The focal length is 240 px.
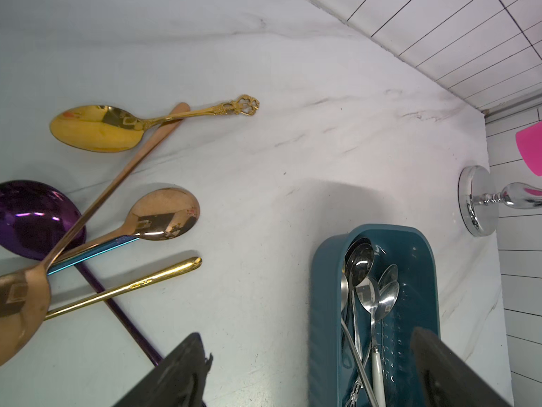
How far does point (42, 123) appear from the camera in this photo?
186mm

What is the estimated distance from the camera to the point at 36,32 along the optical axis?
7.51 inches

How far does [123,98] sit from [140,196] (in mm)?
75

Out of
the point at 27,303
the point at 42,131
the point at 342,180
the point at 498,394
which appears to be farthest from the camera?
the point at 342,180

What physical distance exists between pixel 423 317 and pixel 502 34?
0.464m

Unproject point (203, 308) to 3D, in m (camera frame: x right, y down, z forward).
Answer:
(-0.057, 0.086, 0.217)

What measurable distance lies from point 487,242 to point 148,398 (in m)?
0.691

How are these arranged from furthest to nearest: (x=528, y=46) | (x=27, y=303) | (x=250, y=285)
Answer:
(x=528, y=46) > (x=250, y=285) > (x=27, y=303)

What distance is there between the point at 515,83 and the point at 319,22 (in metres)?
0.496

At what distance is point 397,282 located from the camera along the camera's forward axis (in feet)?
0.949

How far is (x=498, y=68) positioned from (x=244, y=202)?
58.1cm

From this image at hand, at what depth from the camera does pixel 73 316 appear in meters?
0.182

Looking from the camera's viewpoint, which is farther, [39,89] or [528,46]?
[528,46]

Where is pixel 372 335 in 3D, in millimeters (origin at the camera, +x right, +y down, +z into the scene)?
(131, 157, 283)

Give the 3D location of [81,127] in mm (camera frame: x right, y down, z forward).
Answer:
(-125, -48, 179)

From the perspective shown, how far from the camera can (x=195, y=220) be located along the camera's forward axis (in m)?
0.216

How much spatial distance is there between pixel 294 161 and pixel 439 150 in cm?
34.8

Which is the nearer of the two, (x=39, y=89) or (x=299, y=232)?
(x=39, y=89)

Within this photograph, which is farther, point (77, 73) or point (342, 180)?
point (342, 180)

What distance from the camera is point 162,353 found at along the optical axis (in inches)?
7.90

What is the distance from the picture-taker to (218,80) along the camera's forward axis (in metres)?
0.244

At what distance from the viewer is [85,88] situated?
19.8cm

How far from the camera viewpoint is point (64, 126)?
6.95 inches
